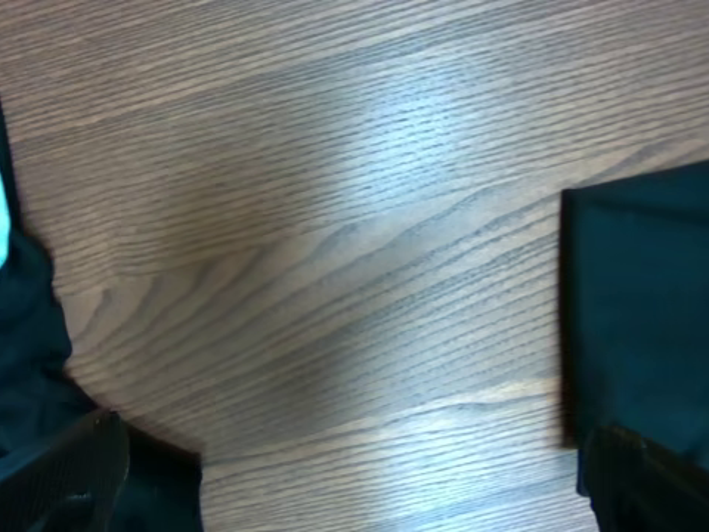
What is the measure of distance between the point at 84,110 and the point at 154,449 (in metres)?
0.20

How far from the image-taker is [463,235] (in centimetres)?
28.0

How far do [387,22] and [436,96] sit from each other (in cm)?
4.7

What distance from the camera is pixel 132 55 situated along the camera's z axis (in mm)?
258

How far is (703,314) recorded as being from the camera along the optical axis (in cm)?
29.1

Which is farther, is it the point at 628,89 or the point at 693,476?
the point at 628,89

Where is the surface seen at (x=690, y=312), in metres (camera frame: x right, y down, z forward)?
(0.207, 0.029, 0.291)

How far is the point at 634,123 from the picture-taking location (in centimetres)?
27.2

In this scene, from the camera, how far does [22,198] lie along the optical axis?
0.877 ft

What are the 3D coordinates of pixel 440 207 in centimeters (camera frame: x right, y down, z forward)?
(5.0, -3.4, 27.7)

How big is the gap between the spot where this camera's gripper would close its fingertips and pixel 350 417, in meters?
0.21

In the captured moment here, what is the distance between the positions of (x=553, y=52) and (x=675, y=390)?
220mm

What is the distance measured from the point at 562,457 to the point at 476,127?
0.21 m

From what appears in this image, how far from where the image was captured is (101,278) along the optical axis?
0.28m

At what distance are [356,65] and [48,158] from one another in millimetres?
178

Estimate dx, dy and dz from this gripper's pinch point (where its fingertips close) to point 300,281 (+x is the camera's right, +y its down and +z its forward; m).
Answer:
(-0.031, -0.025, 0.186)

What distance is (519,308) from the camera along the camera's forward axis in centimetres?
28.8

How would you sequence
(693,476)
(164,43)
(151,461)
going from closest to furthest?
(693,476), (164,43), (151,461)

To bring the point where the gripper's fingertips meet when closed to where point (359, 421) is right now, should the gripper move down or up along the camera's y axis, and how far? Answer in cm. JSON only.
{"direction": "down", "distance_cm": 6.2}

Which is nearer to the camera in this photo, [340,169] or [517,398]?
[340,169]

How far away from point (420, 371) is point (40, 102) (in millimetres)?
262

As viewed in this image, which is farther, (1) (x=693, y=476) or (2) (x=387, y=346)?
(2) (x=387, y=346)

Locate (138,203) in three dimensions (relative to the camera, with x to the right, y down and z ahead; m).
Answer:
(-0.122, -0.035, 0.271)

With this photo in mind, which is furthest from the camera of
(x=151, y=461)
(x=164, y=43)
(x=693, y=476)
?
(x=151, y=461)

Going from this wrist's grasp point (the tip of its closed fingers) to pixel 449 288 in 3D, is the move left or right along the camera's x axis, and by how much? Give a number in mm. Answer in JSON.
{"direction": "right", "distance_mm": 57}

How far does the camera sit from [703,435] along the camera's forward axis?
0.988 feet

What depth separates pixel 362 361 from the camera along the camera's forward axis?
0.952 ft
